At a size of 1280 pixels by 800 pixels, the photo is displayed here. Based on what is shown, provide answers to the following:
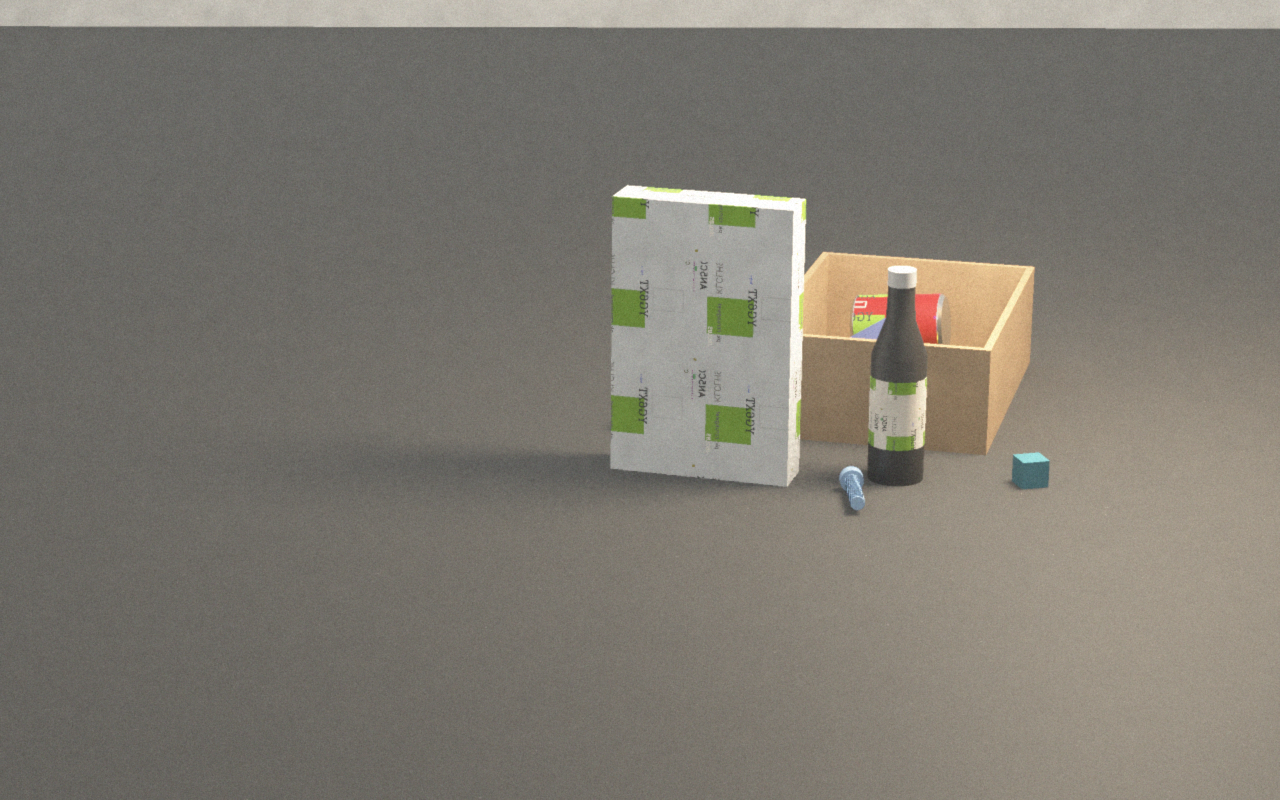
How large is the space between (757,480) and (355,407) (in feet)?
1.722

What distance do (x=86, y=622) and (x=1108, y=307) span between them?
160.9 cm

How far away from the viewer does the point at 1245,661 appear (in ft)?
8.764

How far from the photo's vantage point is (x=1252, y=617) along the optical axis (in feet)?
9.111

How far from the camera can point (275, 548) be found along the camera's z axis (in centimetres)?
293.6

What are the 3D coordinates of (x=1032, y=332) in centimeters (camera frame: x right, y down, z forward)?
(49.6, -8.5, 372.2)

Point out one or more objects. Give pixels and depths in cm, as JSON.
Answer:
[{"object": "box", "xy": [707, 334], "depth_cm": 310.8}, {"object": "bolt", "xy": [853, 486], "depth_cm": 307.5}]

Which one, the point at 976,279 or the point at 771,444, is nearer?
the point at 771,444

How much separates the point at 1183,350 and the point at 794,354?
745 mm

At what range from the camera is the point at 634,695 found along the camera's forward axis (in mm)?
2584

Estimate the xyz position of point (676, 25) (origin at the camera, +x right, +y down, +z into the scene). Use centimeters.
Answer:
(7.2, -74.3, 584.1)

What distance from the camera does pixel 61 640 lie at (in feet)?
8.845

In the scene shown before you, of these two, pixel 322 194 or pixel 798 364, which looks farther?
pixel 322 194

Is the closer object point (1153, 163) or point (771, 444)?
point (771, 444)

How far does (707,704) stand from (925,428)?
30.22 inches

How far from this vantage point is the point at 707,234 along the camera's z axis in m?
3.077

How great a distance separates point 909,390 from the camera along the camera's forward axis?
3107 mm

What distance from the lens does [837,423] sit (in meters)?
3.275
